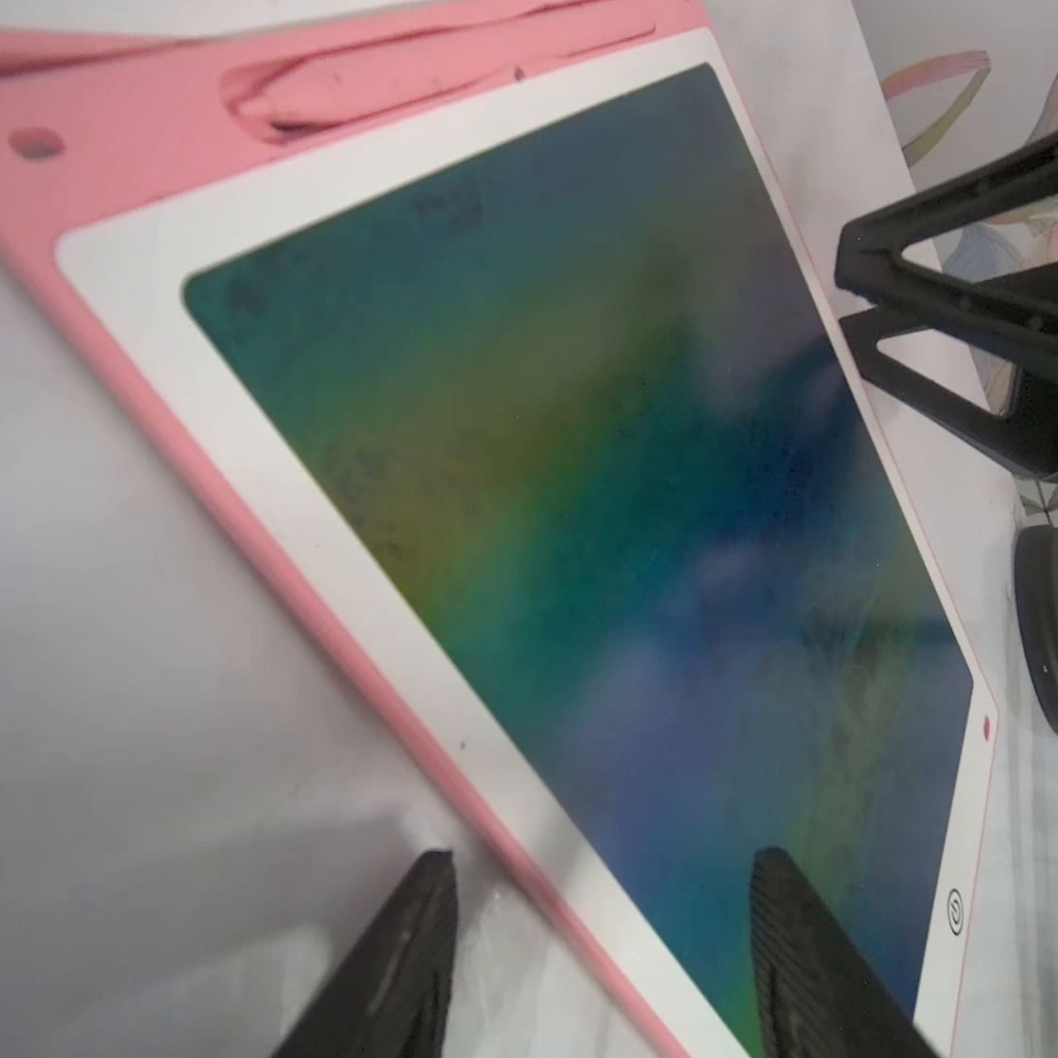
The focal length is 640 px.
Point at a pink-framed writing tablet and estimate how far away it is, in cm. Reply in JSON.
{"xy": [135, 172], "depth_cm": 8.2}
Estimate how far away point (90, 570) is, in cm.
7.6
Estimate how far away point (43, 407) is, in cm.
7.5
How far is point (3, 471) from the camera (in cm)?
7.2
